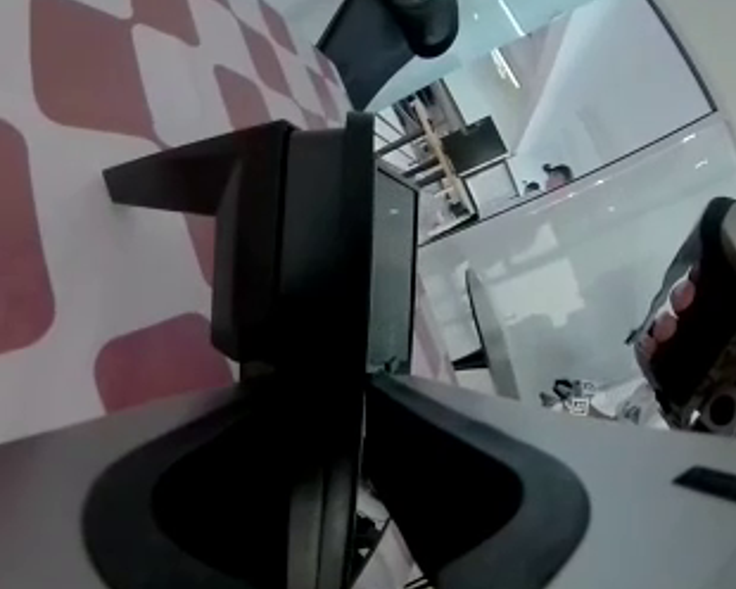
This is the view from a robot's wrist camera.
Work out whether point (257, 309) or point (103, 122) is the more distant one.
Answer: Point (103, 122).
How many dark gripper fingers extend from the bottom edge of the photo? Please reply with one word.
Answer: Two
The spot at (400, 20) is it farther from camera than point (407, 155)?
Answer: No.
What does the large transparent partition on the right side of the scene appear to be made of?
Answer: Clear glass
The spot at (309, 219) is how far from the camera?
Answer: 0.092 m.
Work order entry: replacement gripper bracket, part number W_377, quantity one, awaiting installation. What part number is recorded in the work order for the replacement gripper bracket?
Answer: W_377
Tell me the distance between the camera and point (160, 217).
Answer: 0.143 m.
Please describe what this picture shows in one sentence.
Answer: The picture shows a tilted view from a gripper of a black object beside a red and white checkered surface, with a bright room and reflective glass in the background.
